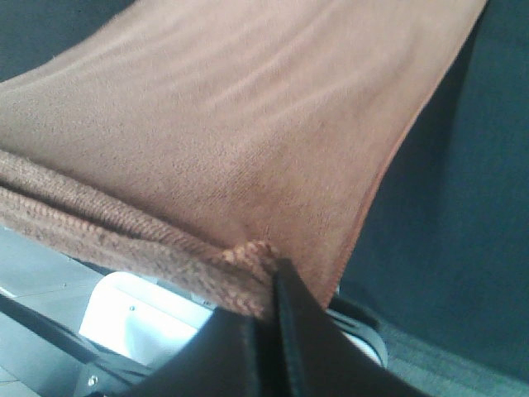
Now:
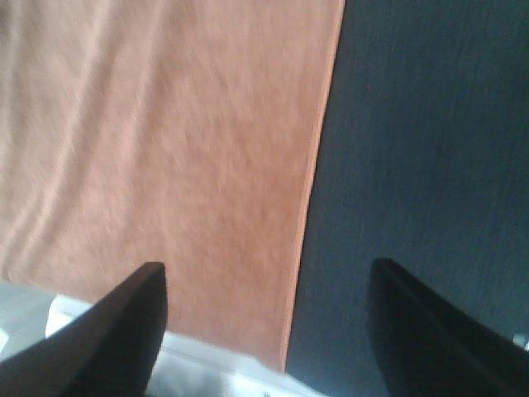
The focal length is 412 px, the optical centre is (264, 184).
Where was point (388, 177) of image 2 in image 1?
[488, 162]
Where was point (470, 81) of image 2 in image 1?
out of view
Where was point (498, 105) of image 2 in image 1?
out of view
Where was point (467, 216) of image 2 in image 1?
out of view
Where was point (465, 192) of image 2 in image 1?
out of view
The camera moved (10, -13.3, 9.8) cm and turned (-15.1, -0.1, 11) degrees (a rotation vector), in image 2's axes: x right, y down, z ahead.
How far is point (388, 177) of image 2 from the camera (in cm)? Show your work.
In image 1: (488, 162)
Lens distortion: small
Without the rotation = (488, 162) rotated by (15.1, 0.1, -11) degrees = (484, 3)
Shift in y = 3 - 177 = -174 px
Pixels from centre = 3 - 184 = -181 px
Depth = (focal length * move down - pixels from centre * move ahead) / shift = (412 * (-13.3) - (-181) * 9.8) / (-174) = (-5479.6 - (-1773.8)) / (-174) = -3705.8 / (-174) = 21.3 cm
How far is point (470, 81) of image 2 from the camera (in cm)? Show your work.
In image 1: out of view, so can't triangulate
Depth ~ 19.4 cm
